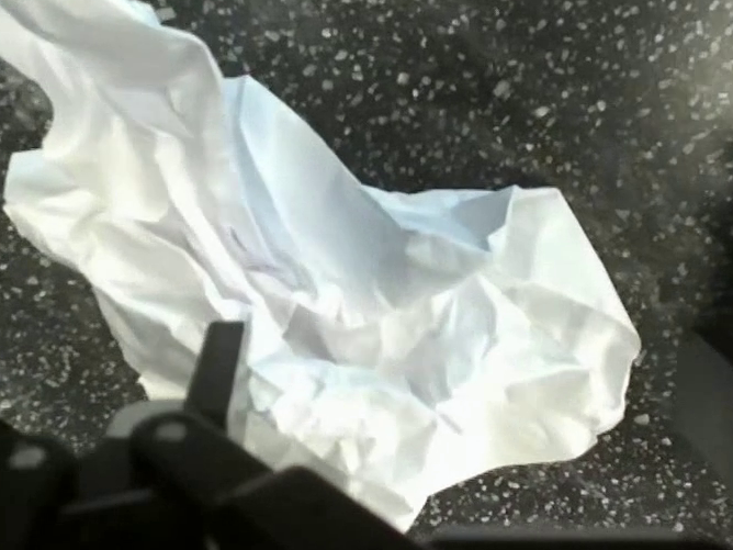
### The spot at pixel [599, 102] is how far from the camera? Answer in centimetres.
Roughly 20.6 centimetres

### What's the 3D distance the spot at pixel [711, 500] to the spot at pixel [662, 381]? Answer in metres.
Roughly 0.047 metres

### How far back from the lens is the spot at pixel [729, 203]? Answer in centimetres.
Roughly 21.8 centimetres

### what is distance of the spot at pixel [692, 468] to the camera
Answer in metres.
Roughly 0.254 metres

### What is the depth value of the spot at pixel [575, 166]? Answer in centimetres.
Roughly 21.4 centimetres

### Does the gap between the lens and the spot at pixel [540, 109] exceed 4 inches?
Yes

